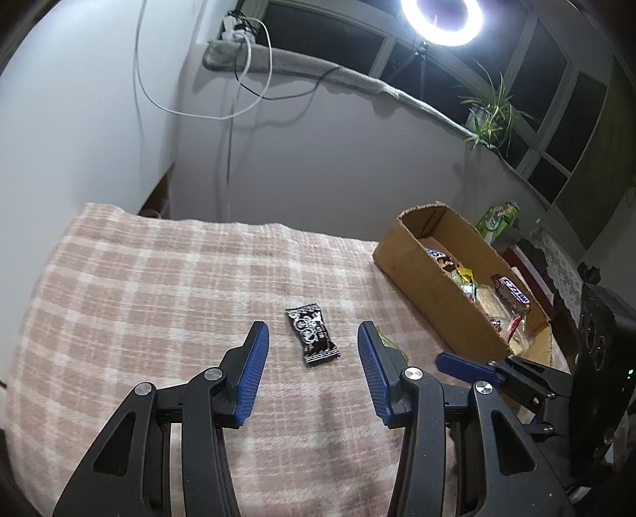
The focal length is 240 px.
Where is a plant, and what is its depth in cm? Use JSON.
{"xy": [495, 115], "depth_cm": 47.5}
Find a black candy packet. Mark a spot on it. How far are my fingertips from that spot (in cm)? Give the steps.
Where the fingertips would meet: pixel (312, 328), depth ≈ 13.1 cm
Black candy packet: pixel (305, 318), depth ≈ 19.0 cm
Ahead = object depth - fingertip depth = 19.0 - 13.1 = 5.9 cm
Right of the fingertips ≈ -0.6 cm
Down from the fingertips ≈ 0.8 cm
Distance = sqrt(ahead^2 + right^2 + down^2) = sqrt(5.9^2 + (-0.6)^2 + 0.8^2) = 6.0 cm
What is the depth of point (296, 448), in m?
0.12
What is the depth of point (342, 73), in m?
0.43
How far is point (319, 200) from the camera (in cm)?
69.4
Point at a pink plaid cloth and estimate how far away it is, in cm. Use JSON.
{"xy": [133, 300], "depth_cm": 15.3}
